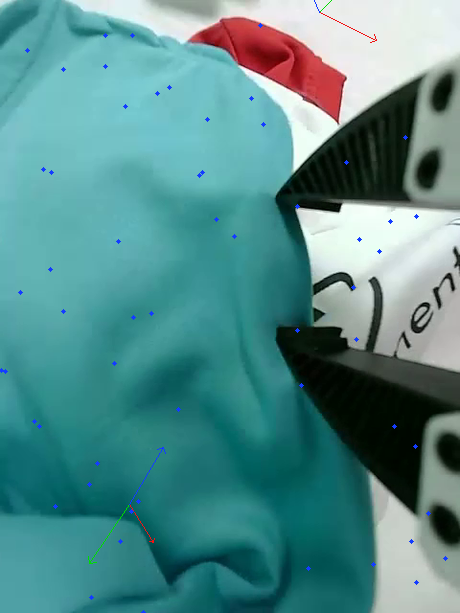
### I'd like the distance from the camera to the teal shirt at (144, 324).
5.6 inches

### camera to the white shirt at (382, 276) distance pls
6.3 inches

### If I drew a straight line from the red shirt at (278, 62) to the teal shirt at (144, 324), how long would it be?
5.7 inches

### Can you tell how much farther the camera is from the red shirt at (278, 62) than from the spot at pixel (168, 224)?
2.5 inches

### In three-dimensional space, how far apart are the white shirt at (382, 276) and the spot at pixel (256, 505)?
3.6 inches

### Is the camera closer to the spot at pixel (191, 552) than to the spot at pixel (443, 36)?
yes

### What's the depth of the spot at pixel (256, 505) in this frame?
5.8 inches

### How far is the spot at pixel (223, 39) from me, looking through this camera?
8.0 inches

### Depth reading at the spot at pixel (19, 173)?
5.9 inches

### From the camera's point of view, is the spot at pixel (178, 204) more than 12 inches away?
no

